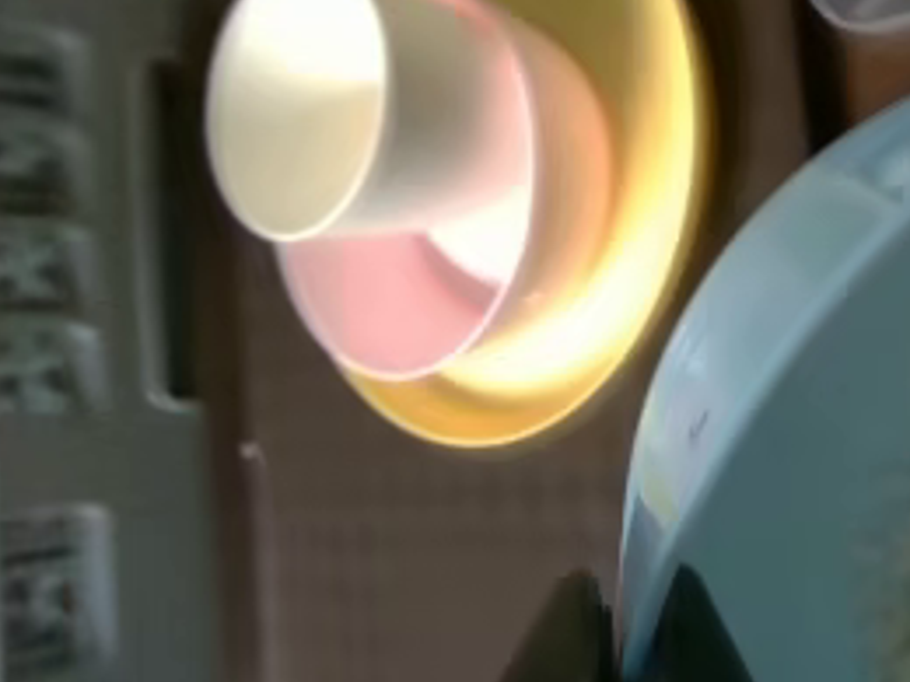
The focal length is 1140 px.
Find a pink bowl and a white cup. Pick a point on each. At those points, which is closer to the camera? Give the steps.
Pink bowl: pixel (407, 295), depth ≈ 36.4 cm
White cup: pixel (425, 166), depth ≈ 28.4 cm
Comparison: 28.4 < 36.4
Closer to the camera: white cup
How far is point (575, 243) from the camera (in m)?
0.307
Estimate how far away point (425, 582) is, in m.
0.392
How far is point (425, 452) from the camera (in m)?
0.394
